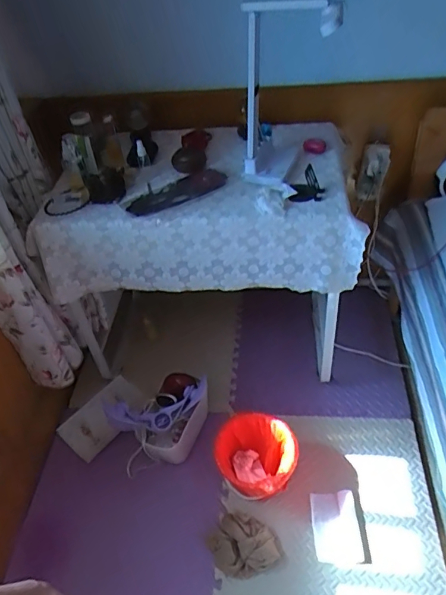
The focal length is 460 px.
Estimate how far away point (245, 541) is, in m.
1.21
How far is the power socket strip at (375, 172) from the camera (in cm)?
137.2
